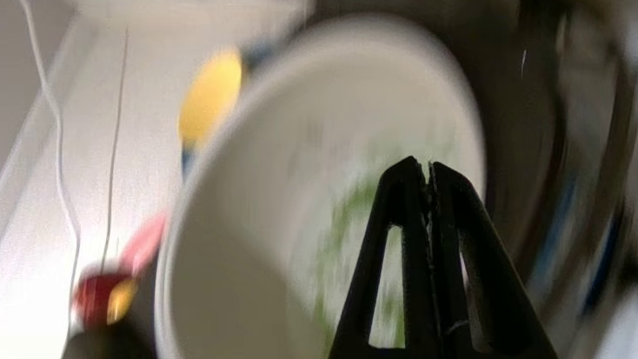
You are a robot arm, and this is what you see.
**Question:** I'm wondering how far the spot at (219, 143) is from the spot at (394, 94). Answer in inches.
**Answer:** 4.6

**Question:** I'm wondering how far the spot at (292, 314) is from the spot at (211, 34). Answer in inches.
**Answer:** 21.3

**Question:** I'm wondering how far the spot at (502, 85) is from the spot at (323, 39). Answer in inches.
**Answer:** 4.6

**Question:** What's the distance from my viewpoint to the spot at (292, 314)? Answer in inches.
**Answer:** 15.2

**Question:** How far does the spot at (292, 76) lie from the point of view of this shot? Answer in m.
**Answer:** 0.336

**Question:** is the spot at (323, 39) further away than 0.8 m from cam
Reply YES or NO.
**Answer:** NO

